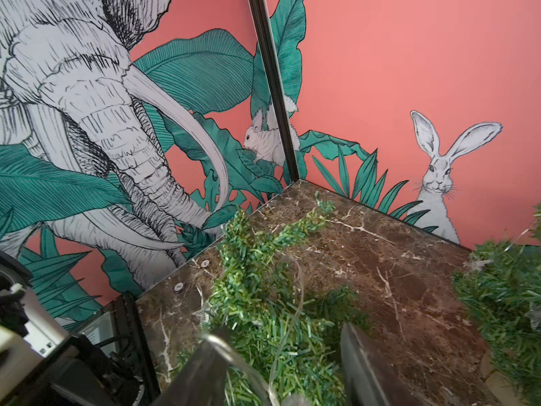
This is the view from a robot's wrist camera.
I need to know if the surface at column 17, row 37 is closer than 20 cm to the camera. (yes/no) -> No.
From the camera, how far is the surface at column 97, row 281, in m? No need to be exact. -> Somewhere near 0.68 m.
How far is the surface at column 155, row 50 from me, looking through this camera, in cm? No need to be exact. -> Maybe 58 cm.
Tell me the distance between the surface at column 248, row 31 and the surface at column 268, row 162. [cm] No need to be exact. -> Estimated: 40 cm.
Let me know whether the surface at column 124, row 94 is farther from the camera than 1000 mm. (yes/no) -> No.
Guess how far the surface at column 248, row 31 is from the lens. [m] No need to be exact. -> 0.70 m, roughly.
